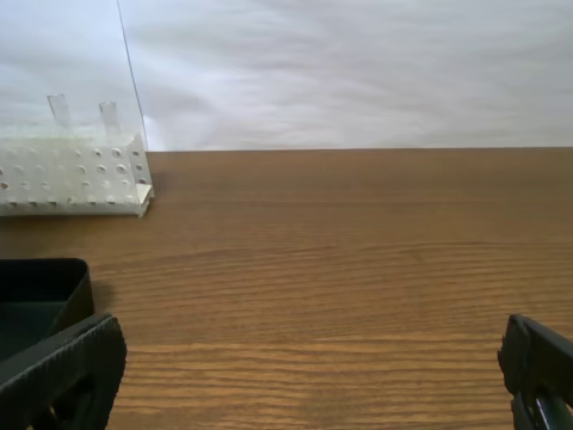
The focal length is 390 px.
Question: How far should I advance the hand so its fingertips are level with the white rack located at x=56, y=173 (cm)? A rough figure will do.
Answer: The white rack located at x=56, y=173: 29 cm.

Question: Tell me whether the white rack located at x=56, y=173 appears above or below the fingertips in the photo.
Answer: In the photo, the white rack located at x=56, y=173 is above the fingertips.

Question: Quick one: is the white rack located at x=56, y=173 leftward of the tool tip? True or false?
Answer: True.

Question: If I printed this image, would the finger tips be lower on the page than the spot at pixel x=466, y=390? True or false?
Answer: False.

